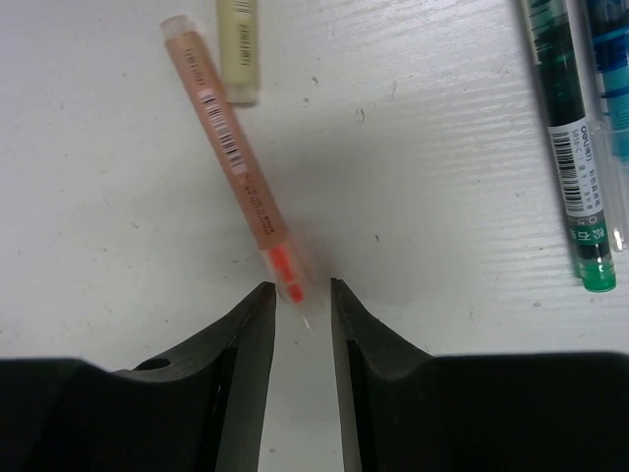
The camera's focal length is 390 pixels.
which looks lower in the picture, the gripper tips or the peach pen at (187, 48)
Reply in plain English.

The gripper tips are lower in the picture.

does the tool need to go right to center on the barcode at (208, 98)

No

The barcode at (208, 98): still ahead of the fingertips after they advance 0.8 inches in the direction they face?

Yes

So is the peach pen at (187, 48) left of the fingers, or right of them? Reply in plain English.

Relative to the end effector, the peach pen falls on the left.

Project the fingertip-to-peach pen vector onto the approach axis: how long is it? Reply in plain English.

In the gripper's forward direction, the gap from the tips to the peach pen measures 2 inches.

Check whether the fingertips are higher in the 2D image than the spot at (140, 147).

No.

